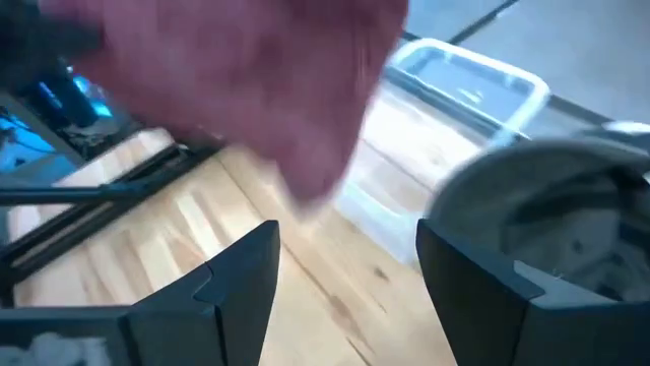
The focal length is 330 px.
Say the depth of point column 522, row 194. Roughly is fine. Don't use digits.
twenty-four centimetres

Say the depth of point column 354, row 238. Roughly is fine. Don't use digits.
forty-seven centimetres

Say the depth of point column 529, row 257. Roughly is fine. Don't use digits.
twenty-seven centimetres

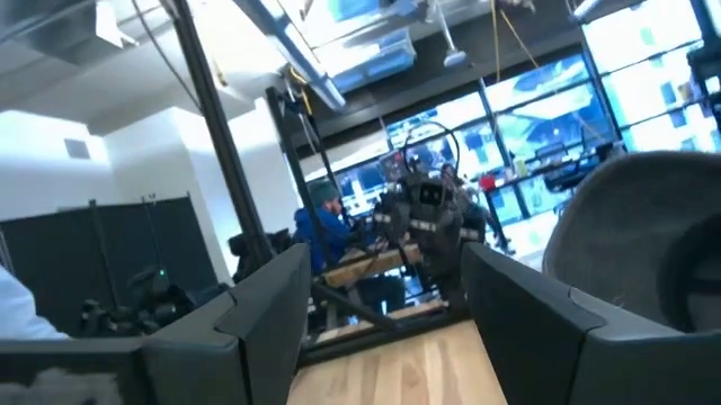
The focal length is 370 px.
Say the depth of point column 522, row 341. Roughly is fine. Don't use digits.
eight centimetres

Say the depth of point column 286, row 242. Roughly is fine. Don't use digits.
two hundred five centimetres

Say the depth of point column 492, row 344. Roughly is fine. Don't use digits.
nine centimetres

